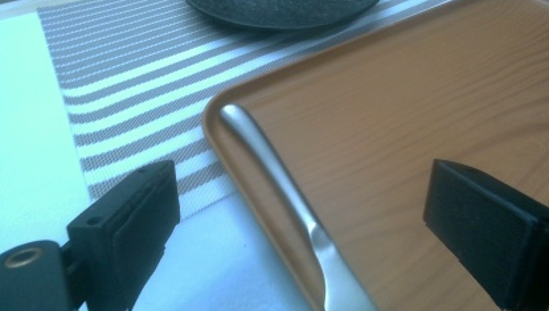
<question>Can the camera see the brushed steel knife right now? Return a boolean.</question>
<answer>true</answer>
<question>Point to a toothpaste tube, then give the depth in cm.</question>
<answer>I'd need a view that shows the toothpaste tube, and this one doesn't.</answer>
<question>Are the camera and the point at (363, 168) less than 27 cm apart? Return a boolean.</question>
<answer>true</answer>
